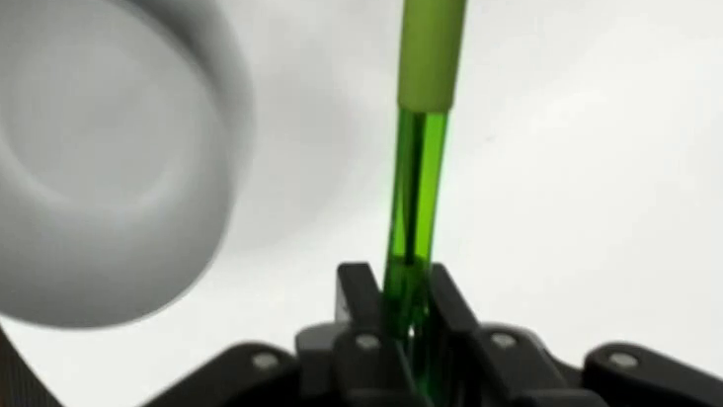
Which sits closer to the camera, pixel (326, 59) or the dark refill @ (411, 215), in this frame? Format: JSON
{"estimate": "dark refill @ (411, 215)"}
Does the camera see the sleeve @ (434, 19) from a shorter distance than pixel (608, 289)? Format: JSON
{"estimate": true}
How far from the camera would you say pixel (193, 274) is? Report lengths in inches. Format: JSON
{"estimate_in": 13.3}
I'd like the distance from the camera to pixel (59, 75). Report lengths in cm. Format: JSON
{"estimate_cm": 34.9}
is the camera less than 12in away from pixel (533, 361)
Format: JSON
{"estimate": true}
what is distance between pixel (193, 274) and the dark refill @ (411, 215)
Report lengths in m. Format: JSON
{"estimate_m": 0.208}
